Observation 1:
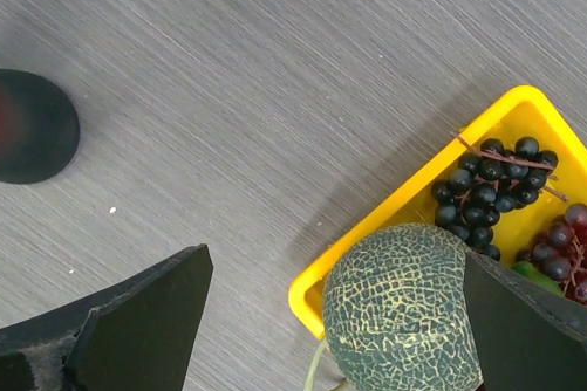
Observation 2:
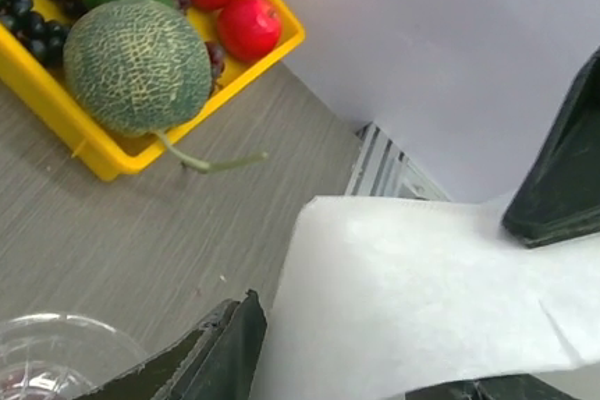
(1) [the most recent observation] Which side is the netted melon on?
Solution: Left.
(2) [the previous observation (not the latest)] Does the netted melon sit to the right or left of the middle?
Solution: Right.
